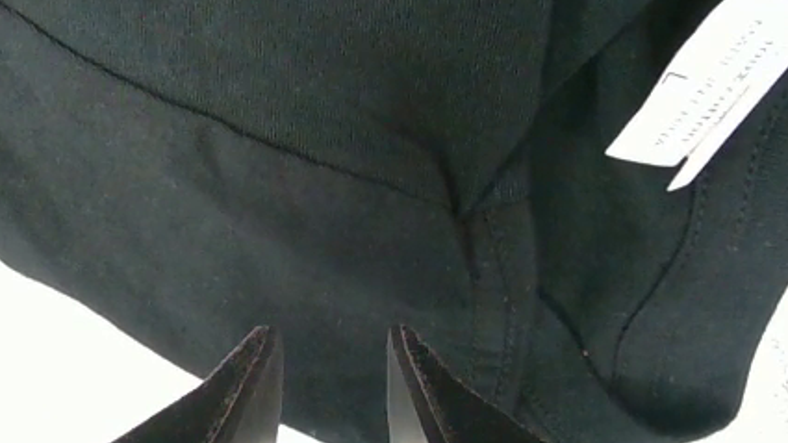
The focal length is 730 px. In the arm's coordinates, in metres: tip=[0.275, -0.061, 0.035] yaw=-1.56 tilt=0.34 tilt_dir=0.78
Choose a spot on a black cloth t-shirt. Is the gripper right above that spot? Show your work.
Black cloth t-shirt: at (295, 63)
Where the gripper would land: (345, 308)
Error right in the image ≈ -0.009 m
Error up in the image ≈ 0.054 m
Image right, in the arm's axes = (cos(yaw), sin(yaw)) = (cos(-1.56), sin(-1.56)) = (0.011, -1.000)
Image up, in the arm's axes = (-sin(yaw), cos(yaw)) = (1.000, 0.011)
Move = error right × image right + error up × image up = -0.009 × (0.011, -1.000) + 0.054 × (1.000, 0.011) = (0.054, 0.010) m
New position = tip + move = (0.275, -0.061) + (0.054, 0.010) = (0.329, -0.051) m
Length of the move = √(0.054² + 0.010²) = 0.055 m
Lined up (within 0.02 m)? 0.055 ≥ 0.02, so no
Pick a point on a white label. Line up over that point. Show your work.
White label: at (757, 32)
Where the gripper would land: (345, 308)
Error right in the image ≈ 0.061 m
Error up in the image ≈ 0.067 m
Image right, in the arm's axes = (cos(yaw), sin(yaw)) = (cos(-1.56), sin(-1.56)) = (0.011, -1.000)
Image up, in the arm's axes = (-sin(yaw), cos(yaw)) = (1.000, 0.011)
Move = error right × image right + error up × image up = 0.061 × (0.011, -1.000) + 0.067 × (1.000, 0.011) = (0.068, -0.060) m
New position = tip + move = (0.275, -0.061) + (0.068, -0.060) = (0.343, -0.121) m
Length of the move = √(0.068² + (-0.060)²) = 0.091 m
Lined up before the move (within 0.02 m)? 0.091 ≥ 0.02, so no
